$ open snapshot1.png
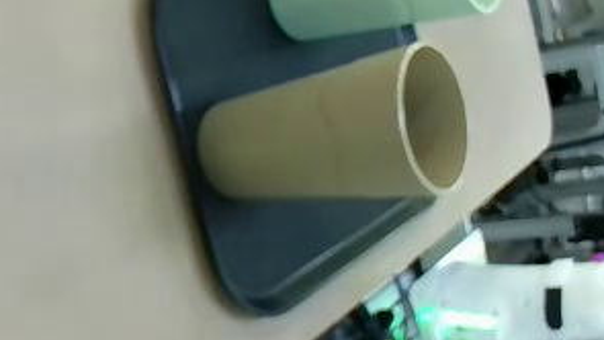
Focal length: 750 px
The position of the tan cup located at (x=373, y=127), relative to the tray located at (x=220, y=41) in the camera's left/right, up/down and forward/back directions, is 86 mm to the right, 64 mm down and 130 mm back.
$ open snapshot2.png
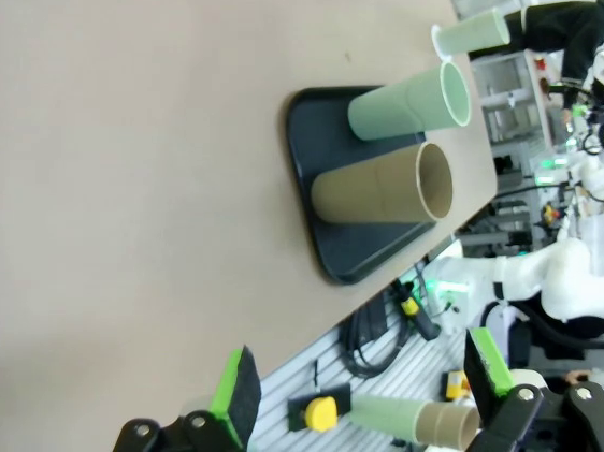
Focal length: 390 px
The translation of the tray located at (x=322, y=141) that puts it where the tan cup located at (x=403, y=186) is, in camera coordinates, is 86 mm to the right, 64 mm down and 130 mm back.
